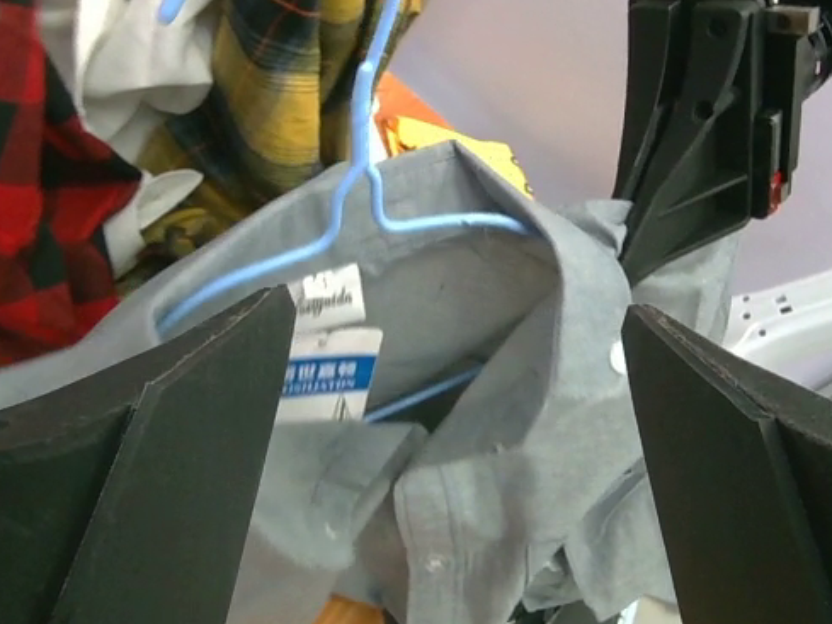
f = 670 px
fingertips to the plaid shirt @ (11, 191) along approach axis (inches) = 4
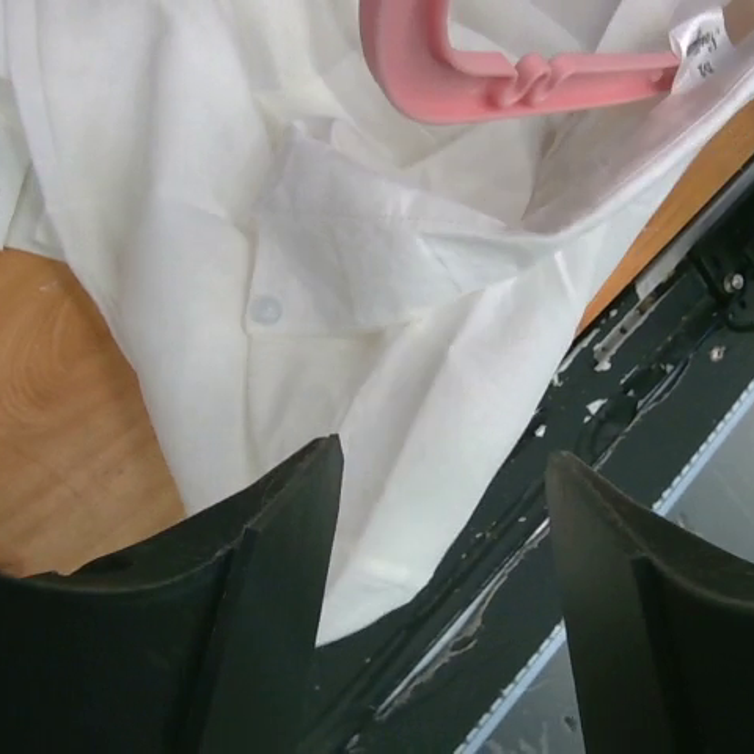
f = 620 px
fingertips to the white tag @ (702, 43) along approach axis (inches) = 6
